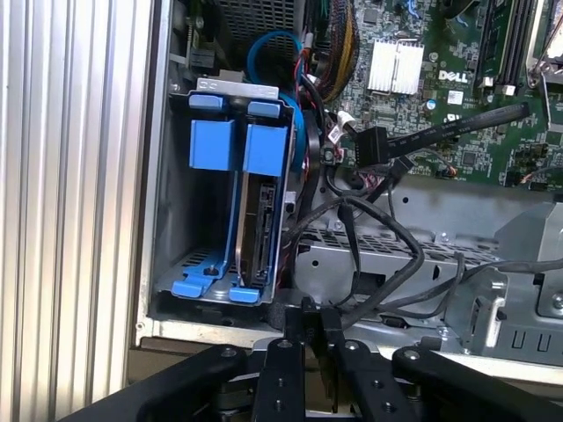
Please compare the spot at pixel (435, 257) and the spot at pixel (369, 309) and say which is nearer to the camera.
Of the spot at pixel (435, 257) and the spot at pixel (369, 309), the one in front from the camera's view is the spot at pixel (369, 309).
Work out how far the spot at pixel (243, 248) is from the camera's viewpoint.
The spot at pixel (243, 248) sits 20.0 centimetres from the camera.
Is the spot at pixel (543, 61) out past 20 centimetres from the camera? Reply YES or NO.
YES
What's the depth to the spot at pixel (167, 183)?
In camera coordinates, the spot at pixel (167, 183) has a depth of 20.7 centimetres.
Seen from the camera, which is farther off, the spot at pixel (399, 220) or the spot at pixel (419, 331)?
Between the spot at pixel (399, 220) and the spot at pixel (419, 331), the object deeper in the scene is the spot at pixel (399, 220).
